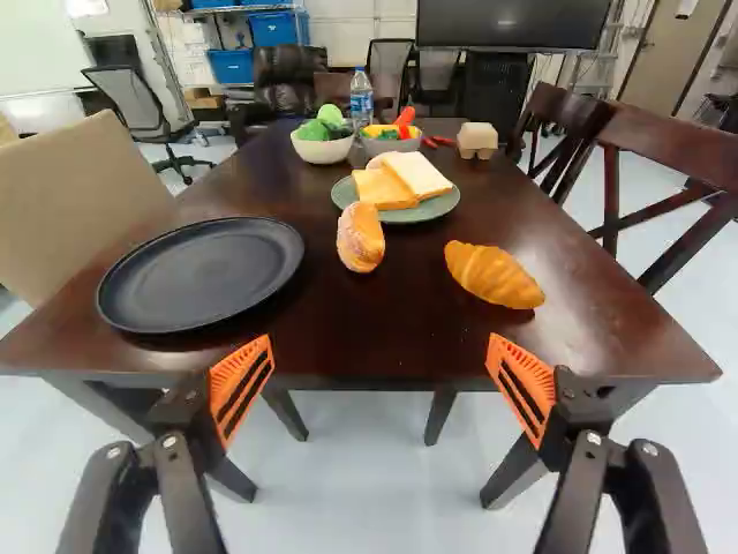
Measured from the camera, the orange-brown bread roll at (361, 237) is 355 millimetres away.
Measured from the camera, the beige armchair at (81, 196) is 623 millimetres away.
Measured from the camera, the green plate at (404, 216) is 502 millimetres away.
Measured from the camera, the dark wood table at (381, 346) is 294 millimetres away.
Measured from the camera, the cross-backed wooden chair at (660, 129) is 527 millimetres away.
